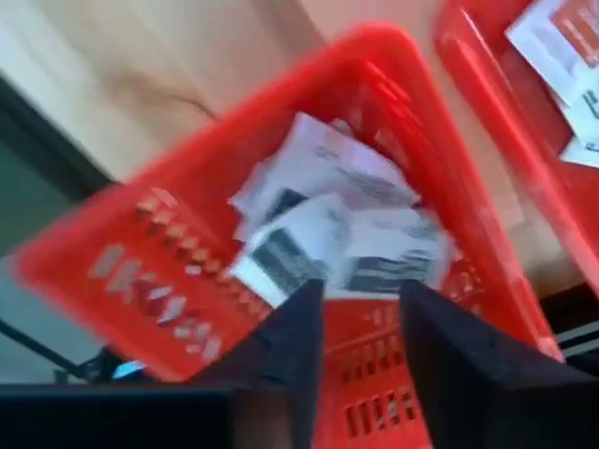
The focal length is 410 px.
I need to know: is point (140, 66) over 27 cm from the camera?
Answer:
no
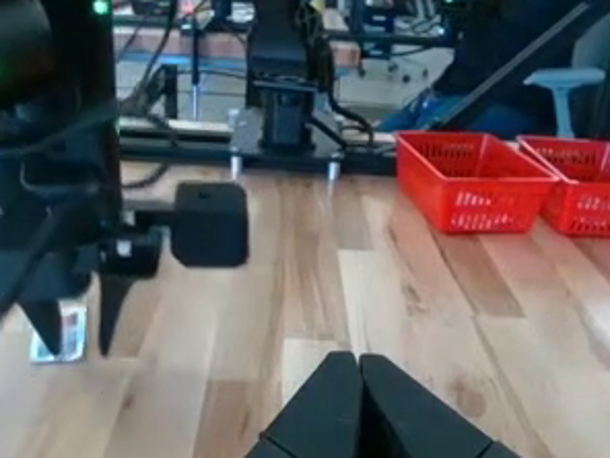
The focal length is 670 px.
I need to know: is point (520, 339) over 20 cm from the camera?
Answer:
yes
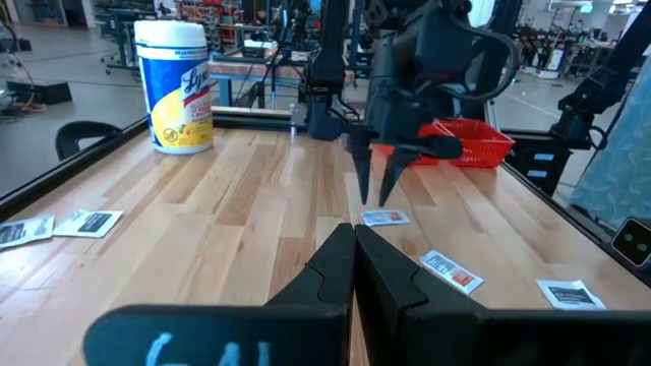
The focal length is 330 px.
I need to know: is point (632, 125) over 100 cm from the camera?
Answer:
yes
